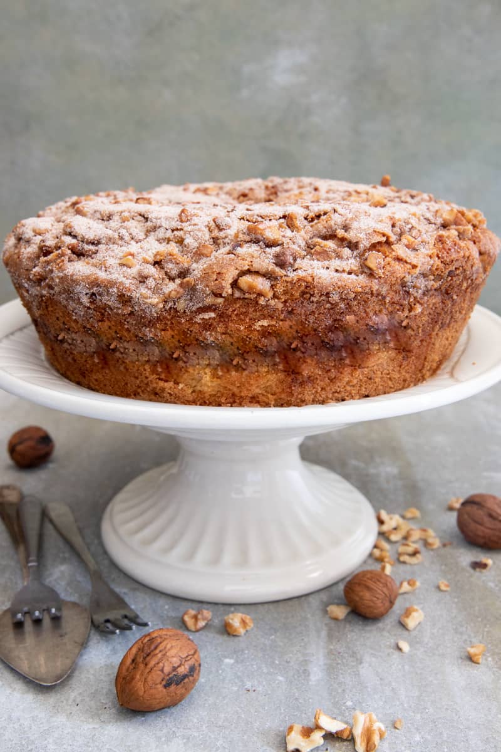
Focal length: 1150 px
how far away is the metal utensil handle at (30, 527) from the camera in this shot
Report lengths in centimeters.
57.9
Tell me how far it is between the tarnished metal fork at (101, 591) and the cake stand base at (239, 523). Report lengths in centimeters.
8.0
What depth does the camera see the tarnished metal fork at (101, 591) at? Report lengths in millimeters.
532
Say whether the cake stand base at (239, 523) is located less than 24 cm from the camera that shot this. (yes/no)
No
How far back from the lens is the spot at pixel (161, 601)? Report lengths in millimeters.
542
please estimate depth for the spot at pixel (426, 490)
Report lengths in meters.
0.643
